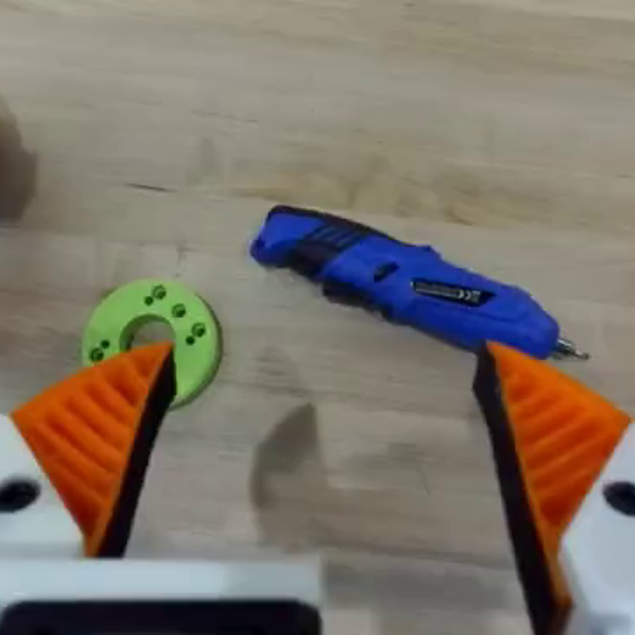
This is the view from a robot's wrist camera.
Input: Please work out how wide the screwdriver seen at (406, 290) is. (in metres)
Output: 0.053
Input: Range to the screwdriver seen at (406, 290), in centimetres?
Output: 40.1
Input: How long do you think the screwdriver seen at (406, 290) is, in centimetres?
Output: 21.6
